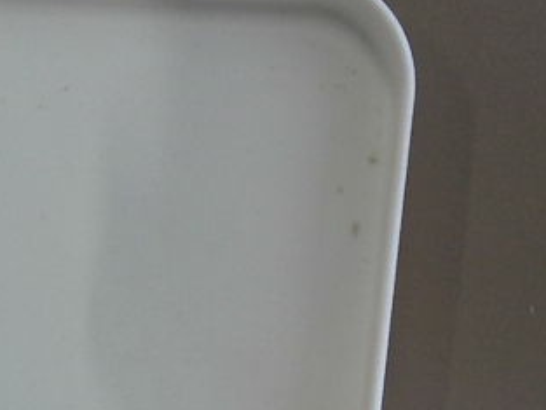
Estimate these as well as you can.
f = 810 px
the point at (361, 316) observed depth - 233 mm
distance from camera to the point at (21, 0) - 267 mm
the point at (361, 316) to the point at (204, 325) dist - 49 mm
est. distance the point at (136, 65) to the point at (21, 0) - 46 mm
